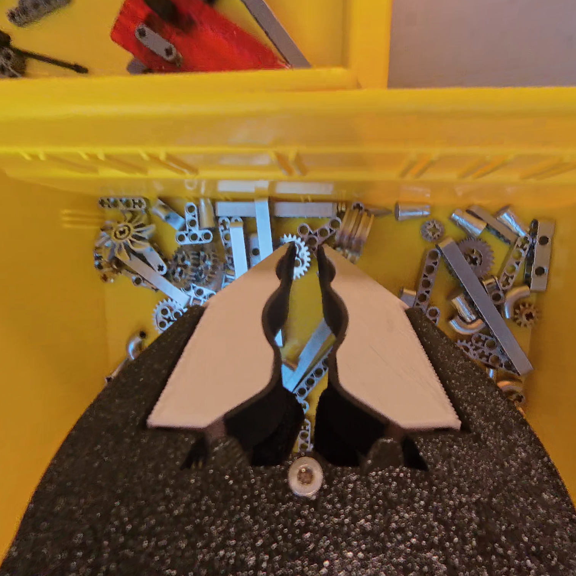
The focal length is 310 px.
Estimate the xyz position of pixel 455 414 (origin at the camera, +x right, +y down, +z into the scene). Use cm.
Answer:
(3.6, 2.7, 6.4)

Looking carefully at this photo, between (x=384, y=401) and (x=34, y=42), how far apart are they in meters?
0.266

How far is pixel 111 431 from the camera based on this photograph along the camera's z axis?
2.60 inches

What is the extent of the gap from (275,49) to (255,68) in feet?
0.055

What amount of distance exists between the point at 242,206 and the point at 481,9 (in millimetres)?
159

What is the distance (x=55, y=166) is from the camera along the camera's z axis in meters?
0.135

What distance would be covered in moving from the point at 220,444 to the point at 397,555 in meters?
0.035

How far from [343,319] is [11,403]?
170 millimetres

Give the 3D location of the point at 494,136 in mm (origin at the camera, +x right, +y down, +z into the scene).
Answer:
(58, -42, 81)

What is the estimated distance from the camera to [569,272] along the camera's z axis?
5.47 inches

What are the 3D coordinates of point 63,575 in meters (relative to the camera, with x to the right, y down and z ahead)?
(-0.030, 0.039, 0.045)

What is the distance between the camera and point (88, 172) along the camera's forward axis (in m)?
0.143

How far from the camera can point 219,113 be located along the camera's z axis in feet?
0.268

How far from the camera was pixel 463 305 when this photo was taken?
0.159m

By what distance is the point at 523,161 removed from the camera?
9.5cm

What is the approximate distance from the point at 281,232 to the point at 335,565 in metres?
0.154

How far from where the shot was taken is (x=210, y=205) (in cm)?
17.9

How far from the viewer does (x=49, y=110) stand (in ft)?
0.292
